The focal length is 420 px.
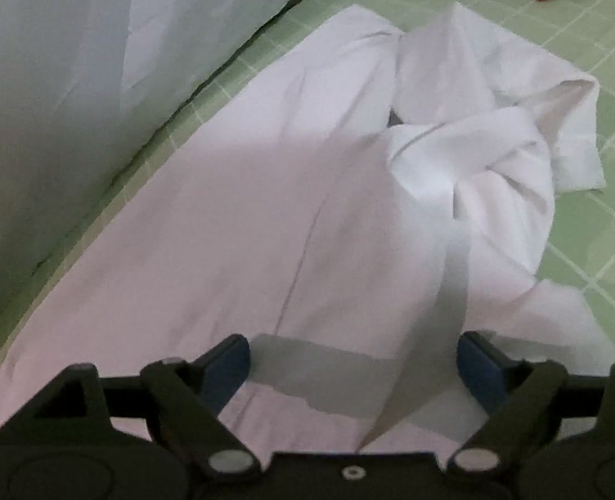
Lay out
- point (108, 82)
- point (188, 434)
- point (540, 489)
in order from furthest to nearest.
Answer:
point (108, 82), point (188, 434), point (540, 489)

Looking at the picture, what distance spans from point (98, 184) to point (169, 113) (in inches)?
4.37

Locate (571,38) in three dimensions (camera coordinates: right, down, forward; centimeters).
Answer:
(15.0, -12.4, 18.3)

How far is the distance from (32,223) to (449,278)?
1.454 feet

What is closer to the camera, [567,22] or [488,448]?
[488,448]

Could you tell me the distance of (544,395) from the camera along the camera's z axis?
0.071 m

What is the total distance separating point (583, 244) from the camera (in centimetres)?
13.8

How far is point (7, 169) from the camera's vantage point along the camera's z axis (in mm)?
349

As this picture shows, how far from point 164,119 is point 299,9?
0.169 m

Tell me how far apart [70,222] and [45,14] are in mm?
220

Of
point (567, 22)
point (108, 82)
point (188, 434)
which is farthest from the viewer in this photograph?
point (108, 82)

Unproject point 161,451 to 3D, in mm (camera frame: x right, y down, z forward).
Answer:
(-24, 31, 57)

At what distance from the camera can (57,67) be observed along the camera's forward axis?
315 millimetres

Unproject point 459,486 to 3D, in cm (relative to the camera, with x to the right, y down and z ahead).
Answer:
(2.0, 3.3, 4.9)

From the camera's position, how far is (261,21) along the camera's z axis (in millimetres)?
376

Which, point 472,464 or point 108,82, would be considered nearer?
point 472,464

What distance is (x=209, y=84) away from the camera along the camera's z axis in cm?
37.5

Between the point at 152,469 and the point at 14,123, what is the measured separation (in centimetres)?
41.3

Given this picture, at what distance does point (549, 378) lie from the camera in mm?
78

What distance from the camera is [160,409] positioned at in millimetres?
75

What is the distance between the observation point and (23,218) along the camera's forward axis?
38.7 centimetres

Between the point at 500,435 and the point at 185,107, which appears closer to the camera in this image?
the point at 500,435

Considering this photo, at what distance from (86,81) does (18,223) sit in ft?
0.584
